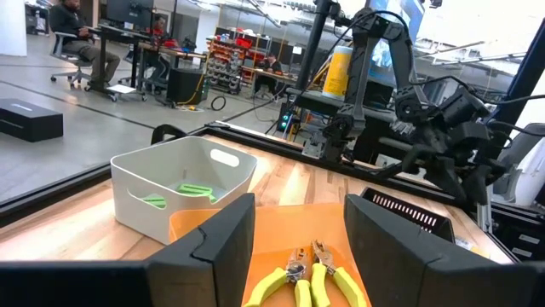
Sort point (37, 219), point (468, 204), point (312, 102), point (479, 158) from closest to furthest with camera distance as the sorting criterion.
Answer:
point (37, 219), point (479, 158), point (468, 204), point (312, 102)

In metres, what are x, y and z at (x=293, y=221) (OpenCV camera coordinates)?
(0.026, 0.092, 0.388)

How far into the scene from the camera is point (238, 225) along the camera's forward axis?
0.078 meters

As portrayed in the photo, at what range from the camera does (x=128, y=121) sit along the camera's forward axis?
3.082m

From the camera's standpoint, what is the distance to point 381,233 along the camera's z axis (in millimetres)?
75

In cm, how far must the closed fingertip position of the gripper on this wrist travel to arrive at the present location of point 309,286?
25.8

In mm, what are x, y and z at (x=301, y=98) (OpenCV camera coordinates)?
(109, -239, 1146)

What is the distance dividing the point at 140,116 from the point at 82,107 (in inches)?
24.82

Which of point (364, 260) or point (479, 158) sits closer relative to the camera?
point (364, 260)

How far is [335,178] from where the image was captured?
71.0 cm

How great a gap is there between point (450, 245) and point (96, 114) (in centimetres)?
363.4

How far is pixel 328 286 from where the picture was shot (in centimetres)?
34.5

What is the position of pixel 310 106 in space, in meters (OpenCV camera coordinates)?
(0.144, -0.201, 1.114)

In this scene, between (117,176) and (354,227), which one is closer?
(354,227)

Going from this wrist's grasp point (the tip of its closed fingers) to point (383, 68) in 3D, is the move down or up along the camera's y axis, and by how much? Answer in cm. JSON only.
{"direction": "up", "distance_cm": 40.6}

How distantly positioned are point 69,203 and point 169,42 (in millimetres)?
4073

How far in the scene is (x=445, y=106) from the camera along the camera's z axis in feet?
1.742

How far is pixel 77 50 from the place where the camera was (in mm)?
3292

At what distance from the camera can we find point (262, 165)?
68.0cm

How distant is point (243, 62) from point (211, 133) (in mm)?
3739

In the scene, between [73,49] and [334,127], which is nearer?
[334,127]

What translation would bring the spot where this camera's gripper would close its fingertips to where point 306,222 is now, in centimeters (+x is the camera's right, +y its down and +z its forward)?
(3.6, 7.6, 28.9)

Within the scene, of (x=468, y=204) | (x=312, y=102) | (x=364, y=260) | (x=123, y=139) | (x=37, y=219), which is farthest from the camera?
(x=123, y=139)

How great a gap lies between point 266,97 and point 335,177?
3.914m

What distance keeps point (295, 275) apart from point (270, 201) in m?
0.203

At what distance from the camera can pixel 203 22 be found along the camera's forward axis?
4.219 meters

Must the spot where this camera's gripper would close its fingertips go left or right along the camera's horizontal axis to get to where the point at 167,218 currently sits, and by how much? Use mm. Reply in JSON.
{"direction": "left", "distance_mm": 142}
